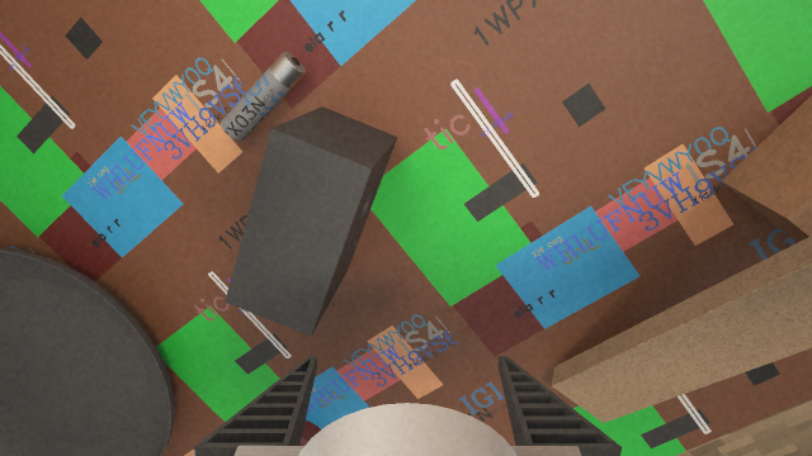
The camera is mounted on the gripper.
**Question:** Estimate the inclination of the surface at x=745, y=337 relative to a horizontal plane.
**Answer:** 22 degrees

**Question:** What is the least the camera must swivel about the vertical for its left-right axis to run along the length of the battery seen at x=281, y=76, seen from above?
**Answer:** 43 degrees

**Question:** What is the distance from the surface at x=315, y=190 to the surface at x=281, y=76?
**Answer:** 10 cm

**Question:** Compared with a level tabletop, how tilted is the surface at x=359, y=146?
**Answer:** 90 degrees

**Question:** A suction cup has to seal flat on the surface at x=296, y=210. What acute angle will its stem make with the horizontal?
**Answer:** 90 degrees

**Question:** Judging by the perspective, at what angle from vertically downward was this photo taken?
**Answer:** 22 degrees

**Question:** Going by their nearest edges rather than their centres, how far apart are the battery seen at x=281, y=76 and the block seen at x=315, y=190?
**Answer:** 2 cm

